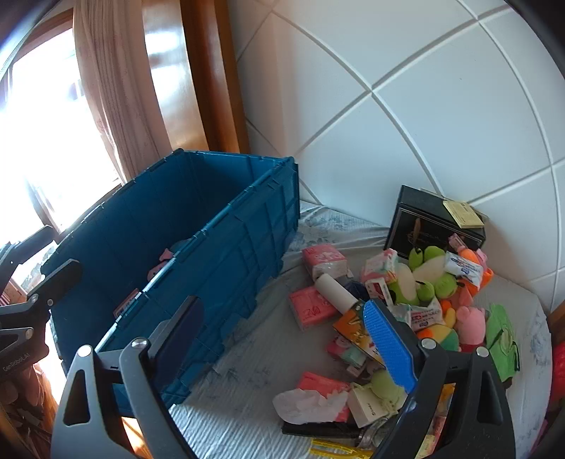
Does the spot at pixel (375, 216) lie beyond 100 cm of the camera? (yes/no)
No.
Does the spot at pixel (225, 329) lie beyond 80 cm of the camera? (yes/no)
No.
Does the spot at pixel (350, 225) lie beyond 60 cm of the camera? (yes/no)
Yes.
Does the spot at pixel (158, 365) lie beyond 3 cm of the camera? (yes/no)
Yes.
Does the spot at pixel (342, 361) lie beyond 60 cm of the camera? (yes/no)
No.
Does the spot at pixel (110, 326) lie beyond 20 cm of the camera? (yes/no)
Yes.
